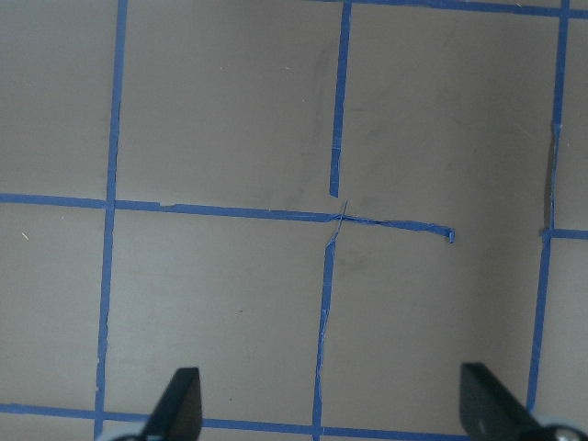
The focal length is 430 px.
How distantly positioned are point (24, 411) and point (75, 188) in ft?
0.838

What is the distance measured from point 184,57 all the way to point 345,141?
0.637 feet

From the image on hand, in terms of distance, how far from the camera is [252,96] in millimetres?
456

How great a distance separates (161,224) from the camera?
0.462m

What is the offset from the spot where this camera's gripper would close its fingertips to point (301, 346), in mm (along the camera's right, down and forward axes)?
(-5, 79, 307)

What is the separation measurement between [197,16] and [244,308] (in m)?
0.317

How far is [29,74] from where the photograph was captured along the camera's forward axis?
1.497 ft

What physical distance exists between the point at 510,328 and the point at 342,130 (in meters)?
0.283

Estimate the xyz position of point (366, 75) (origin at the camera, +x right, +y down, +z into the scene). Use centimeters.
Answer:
(7.5, -15.6, 45.4)

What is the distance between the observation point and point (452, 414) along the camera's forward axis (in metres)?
0.470

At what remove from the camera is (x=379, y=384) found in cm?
46.9

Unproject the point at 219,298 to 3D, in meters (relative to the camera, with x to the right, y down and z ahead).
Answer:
(-0.083, 0.083, 0.466)

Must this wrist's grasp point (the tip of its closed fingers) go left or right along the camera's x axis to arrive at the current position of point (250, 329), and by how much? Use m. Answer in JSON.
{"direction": "left", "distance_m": 0.061}

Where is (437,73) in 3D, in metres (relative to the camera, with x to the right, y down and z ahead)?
(0.152, -0.158, 0.453)

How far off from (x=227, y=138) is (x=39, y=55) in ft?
0.725

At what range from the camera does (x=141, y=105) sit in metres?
0.457

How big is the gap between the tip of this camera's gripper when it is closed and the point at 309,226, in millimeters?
306

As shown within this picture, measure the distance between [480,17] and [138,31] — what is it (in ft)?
1.195

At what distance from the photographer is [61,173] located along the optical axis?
461 millimetres

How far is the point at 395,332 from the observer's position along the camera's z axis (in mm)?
466

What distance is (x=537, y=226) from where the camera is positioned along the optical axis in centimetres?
46.0

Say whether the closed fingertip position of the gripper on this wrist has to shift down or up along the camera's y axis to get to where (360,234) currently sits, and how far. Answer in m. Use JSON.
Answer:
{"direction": "up", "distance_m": 0.044}
